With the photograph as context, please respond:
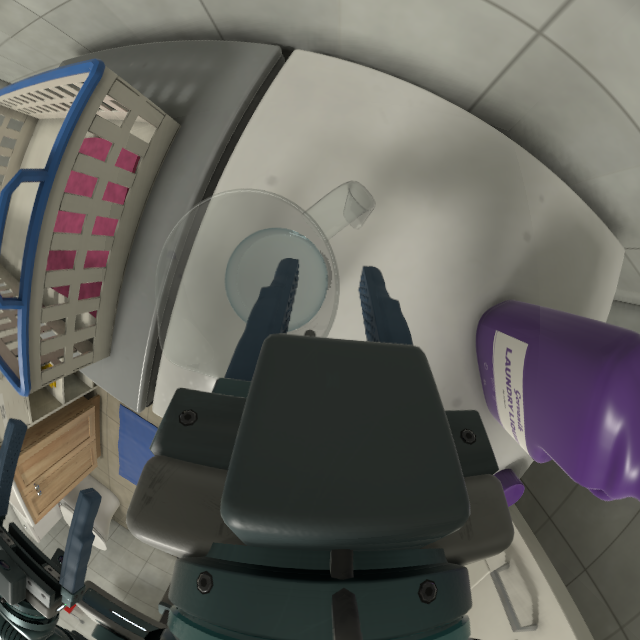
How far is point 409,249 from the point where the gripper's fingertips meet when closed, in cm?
15.9

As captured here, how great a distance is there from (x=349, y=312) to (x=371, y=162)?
170 millimetres

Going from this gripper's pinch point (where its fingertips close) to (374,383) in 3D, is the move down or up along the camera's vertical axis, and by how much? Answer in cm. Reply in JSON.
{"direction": "down", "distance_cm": 3.7}

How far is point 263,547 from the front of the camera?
31 millimetres

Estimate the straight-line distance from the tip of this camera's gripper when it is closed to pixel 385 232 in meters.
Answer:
0.150

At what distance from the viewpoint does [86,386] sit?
1236mm

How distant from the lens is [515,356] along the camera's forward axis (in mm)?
209

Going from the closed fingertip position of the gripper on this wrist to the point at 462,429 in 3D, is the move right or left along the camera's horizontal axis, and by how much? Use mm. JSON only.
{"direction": "right", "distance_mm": 30}

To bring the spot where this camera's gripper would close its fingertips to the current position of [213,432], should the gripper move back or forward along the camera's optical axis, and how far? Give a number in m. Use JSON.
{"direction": "back", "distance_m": 0.111}

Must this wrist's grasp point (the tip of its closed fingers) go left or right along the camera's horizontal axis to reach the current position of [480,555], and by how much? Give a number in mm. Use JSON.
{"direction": "right", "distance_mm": 26}

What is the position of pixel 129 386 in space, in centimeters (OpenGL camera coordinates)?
(-28.3, -9.9, -34.1)

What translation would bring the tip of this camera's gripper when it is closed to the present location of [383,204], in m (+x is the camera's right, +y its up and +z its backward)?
(0.063, 0.097, -0.113)

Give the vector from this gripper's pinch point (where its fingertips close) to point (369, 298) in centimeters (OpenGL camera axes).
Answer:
(1.8, -1.7, 3.3)

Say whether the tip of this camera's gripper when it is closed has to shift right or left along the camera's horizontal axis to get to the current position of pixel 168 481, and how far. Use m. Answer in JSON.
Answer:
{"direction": "left", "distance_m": 0.035}

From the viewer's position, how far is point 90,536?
10.5 cm

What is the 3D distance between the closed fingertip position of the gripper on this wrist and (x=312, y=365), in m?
0.127

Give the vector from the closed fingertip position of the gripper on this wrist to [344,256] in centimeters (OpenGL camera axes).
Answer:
(2.0, 4.0, -12.6)

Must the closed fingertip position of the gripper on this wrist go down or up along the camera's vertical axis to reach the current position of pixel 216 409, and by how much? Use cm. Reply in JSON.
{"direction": "down", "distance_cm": 4.8}

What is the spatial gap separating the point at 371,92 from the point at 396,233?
18.2 cm

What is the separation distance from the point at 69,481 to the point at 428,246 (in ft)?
7.059
